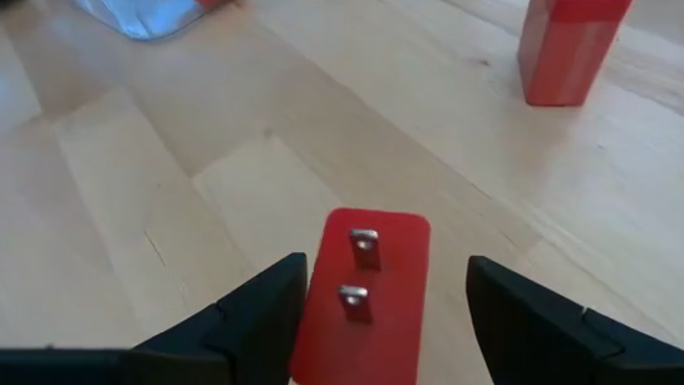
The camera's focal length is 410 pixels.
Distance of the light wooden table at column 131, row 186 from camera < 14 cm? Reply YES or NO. NO
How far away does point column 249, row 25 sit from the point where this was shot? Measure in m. 0.274 m
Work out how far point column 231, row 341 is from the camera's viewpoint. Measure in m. 0.061 m
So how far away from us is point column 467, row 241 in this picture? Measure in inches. 6.3 in
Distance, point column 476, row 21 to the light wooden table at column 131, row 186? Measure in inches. 8.4 in
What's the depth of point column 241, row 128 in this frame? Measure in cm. 21.5 cm
